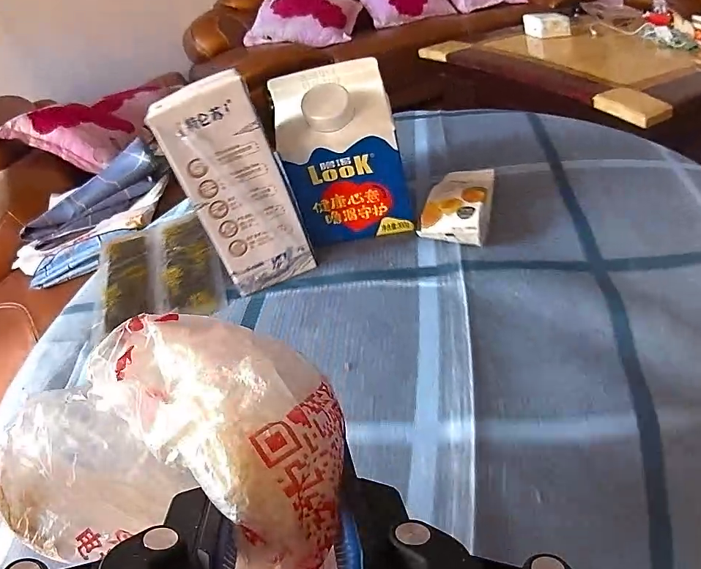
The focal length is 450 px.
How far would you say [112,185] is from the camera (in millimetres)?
926

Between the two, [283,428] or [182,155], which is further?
[182,155]

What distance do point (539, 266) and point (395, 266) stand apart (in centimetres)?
8.7

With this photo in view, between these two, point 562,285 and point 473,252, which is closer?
point 562,285

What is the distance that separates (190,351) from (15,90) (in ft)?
8.761

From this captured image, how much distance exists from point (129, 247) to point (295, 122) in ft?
0.595

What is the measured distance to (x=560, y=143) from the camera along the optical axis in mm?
328

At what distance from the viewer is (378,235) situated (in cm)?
29.9

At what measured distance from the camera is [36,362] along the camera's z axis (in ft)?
0.899

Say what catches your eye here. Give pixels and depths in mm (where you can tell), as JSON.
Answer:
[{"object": "checked tablecloth", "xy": [614, 372], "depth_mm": 184}, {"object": "crumpled clear bag", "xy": [182, 436]}]

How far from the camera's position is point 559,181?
296 mm

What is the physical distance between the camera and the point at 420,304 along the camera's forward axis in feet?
0.807

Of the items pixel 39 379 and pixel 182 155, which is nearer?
pixel 182 155

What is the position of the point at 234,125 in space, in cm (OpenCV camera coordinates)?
(-5.8, -8.5, 22.3)

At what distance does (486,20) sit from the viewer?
6.084 ft

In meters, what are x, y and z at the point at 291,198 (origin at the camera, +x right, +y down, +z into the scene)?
(-0.034, -0.053, 0.270)

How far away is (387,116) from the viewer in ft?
0.833

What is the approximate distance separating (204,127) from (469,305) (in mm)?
167
